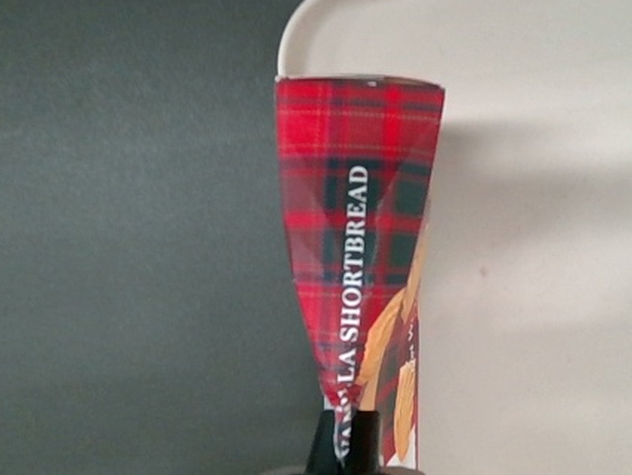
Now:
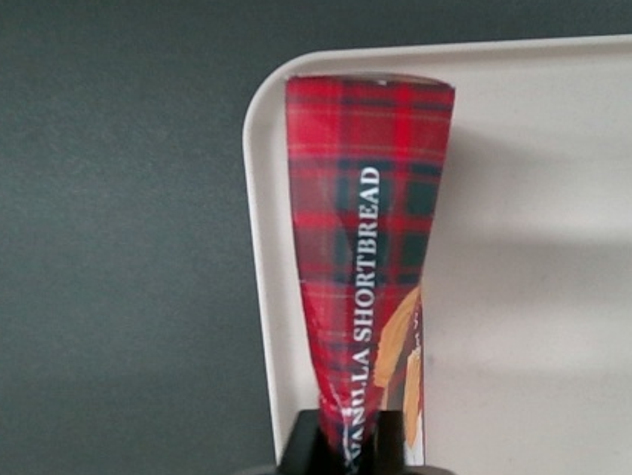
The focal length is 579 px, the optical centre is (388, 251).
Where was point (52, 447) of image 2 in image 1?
[141, 391]
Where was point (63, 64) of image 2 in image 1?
[97, 27]
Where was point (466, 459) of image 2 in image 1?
[526, 364]
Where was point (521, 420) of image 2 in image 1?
[576, 321]
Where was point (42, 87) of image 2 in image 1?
[81, 52]
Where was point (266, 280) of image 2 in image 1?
hidden
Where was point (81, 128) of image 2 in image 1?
[123, 88]
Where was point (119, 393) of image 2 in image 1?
[194, 336]
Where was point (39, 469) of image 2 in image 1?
[132, 413]
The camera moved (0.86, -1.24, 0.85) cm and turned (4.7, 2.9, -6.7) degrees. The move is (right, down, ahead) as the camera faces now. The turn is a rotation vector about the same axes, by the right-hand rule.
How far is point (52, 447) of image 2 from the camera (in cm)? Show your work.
Match in image 1: (141, 391)
Lens distortion: small
Corrected for the turn = (141, 391) rotated by (-4.7, -2.9, 6.7) degrees = (81, 413)
Parallax in y = 413 − 447 = -34 px
Pixels from centre = 413 − 251 = 162 px
Depth = (focal length × move down − pixels from centre × move ahead) ÷ parallax = (579 × (-1.24) − 162 × 0.85) ÷ (-34) = (-717.96 − 137.7) ÷ (-34) = -855.66 ÷ (-34) = 25.2 cm
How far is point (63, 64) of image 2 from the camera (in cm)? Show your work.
Match in image 1: (97, 27)
Lens distortion: small
Corrected for the turn = (97, 27) rotated by (-4.7, -2.9, 6.7) degrees = (95, 41)
Parallax in x = 95 − 63 = 32 px
Pixels from centre = 95 − 388 = -293 px
Depth = (focal length × move right − pixels from centre × move ahead) ÷ parallax = (579 × 0.86 − (-293) × 0.85) ÷ 32 = (497.94 − (-249.05)) ÷ 32 = 746.99 ÷ 32 = 23.3 cm
